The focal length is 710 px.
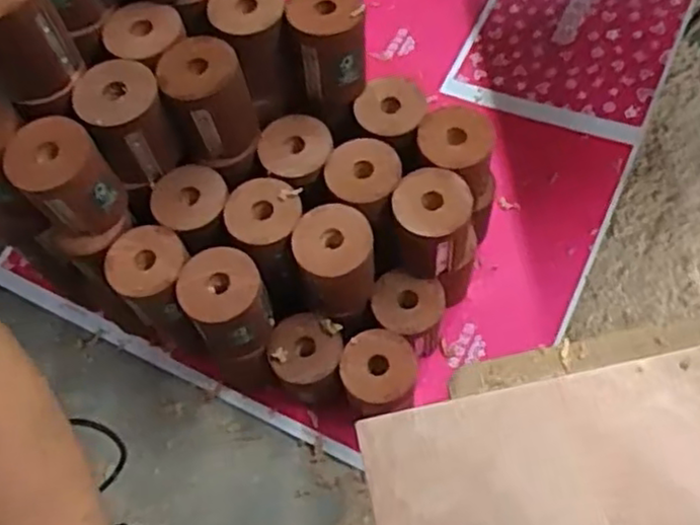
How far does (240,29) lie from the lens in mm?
692

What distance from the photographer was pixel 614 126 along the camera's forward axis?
0.937 m

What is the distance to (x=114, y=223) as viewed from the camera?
707 millimetres

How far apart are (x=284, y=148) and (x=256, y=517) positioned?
397 millimetres

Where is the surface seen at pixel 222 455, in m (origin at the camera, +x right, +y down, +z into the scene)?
(-0.143, 0.216, 0.807)

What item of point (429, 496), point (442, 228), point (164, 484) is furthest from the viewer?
point (164, 484)

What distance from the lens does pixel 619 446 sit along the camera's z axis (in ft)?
1.498

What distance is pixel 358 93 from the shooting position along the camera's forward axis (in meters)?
0.750

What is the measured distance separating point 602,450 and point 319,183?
394mm

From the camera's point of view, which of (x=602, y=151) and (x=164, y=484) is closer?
(x=164, y=484)

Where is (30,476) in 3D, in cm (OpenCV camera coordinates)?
(-15.4, 10.3, 34.7)

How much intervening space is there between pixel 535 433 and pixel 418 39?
29.09 inches

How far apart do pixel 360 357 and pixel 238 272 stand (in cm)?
15.4

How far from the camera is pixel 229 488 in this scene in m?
0.791

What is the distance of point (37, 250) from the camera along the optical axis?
2.493 ft

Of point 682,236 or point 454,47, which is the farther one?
point 454,47

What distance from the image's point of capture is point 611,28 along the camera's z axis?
995 millimetres

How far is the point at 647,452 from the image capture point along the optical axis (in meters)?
0.453

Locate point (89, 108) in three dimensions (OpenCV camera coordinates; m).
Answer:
(-0.243, -0.143, 0.663)

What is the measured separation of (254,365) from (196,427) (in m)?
0.095

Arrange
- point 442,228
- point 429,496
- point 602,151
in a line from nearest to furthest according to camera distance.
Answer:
point 429,496
point 442,228
point 602,151

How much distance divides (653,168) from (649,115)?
8.4 centimetres

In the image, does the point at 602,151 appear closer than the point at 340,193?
No
